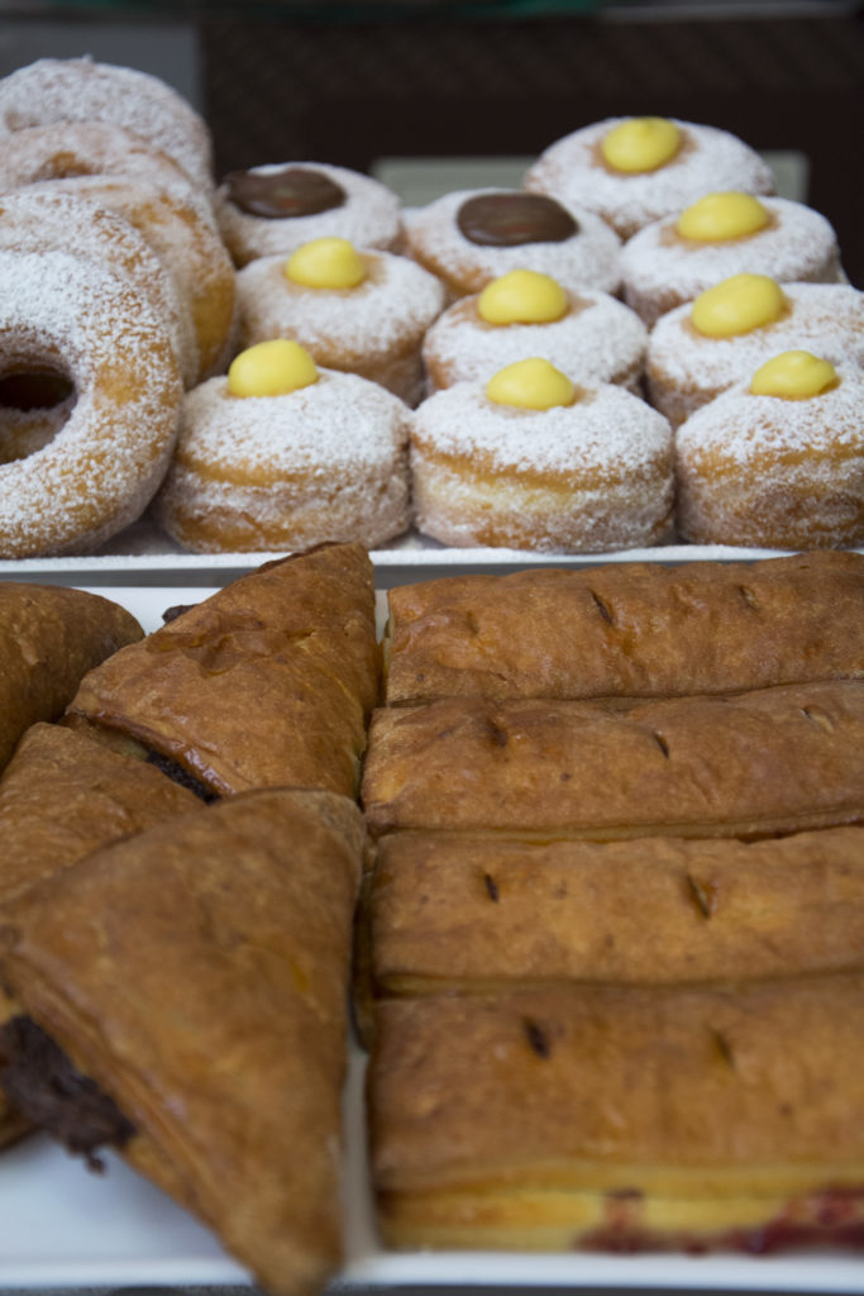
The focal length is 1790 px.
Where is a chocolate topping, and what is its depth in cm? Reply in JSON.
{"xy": [515, 219], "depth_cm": 69.8}
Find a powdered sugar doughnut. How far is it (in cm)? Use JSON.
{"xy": [540, 471], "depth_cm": 58.0}
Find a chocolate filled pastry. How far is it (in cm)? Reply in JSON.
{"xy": [256, 680], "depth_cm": 48.2}
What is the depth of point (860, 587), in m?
0.523
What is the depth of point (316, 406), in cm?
59.8
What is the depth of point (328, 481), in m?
0.587
